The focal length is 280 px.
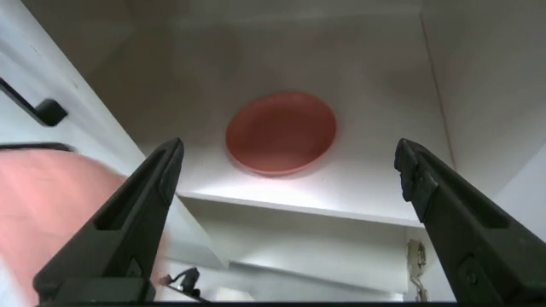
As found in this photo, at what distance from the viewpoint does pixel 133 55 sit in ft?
2.042

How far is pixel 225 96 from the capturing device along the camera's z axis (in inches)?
18.93

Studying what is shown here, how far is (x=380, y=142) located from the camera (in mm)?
371

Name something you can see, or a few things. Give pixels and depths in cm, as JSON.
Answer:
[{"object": "red plate", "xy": [281, 132], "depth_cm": 40.0}]

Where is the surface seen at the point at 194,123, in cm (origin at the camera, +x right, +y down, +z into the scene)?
(-12.6, -5.2, 45.8)

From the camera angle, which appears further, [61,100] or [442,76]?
[442,76]

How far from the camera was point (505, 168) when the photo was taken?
24.8 centimetres

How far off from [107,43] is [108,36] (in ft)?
0.063

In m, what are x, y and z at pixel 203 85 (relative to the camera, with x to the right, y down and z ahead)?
(-0.125, -0.127, 0.511)

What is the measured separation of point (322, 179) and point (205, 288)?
1.668 ft

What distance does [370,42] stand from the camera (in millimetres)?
493

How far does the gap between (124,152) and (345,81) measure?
1.097ft

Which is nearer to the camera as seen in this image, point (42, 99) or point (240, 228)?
point (42, 99)

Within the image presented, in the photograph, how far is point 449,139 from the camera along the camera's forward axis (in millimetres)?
357

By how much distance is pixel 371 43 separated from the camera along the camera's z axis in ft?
1.611

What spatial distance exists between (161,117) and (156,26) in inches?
12.81

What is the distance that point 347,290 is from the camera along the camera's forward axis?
0.622 meters

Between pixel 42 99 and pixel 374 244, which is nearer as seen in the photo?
pixel 42 99
